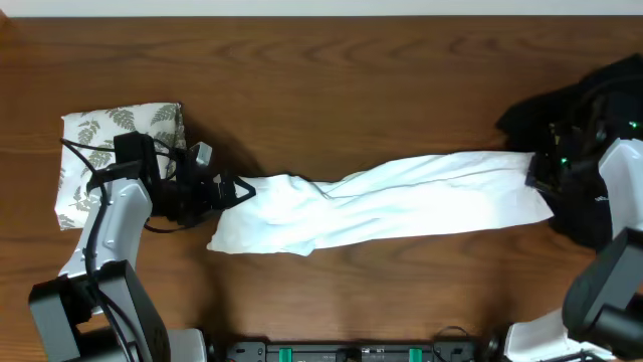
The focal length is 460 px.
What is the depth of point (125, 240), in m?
0.510
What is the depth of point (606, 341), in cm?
46.8
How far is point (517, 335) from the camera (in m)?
0.663
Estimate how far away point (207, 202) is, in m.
0.739
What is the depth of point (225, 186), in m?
0.743
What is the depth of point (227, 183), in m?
0.748
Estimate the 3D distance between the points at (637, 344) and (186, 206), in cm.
61.1
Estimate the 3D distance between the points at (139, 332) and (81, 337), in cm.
6.9
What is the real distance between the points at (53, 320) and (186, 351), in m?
0.237
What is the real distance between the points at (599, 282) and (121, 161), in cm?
63.3
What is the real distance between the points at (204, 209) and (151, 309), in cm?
28.2
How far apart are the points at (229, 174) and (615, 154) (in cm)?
55.1
